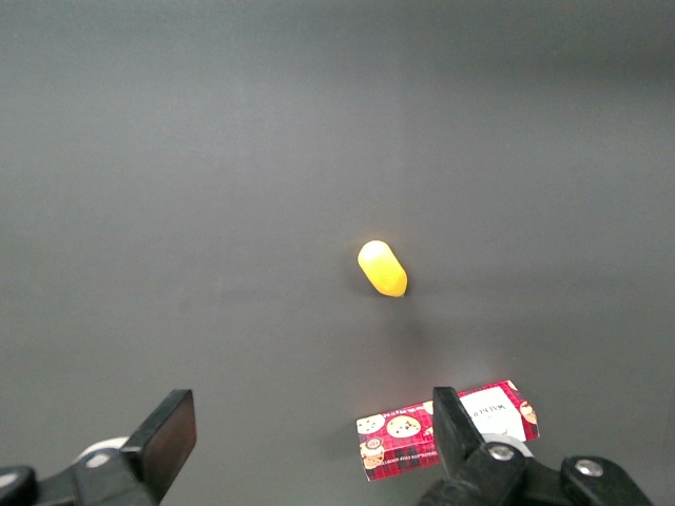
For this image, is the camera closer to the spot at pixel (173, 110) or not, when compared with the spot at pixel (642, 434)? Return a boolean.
true
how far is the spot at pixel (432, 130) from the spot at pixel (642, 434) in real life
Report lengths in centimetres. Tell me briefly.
Estimated: 57.1 cm.
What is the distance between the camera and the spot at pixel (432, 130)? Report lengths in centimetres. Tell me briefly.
Its depth is about 55.1 cm.
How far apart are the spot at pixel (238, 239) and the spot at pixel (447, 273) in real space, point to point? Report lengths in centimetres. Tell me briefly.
I'd say 30.1 cm.
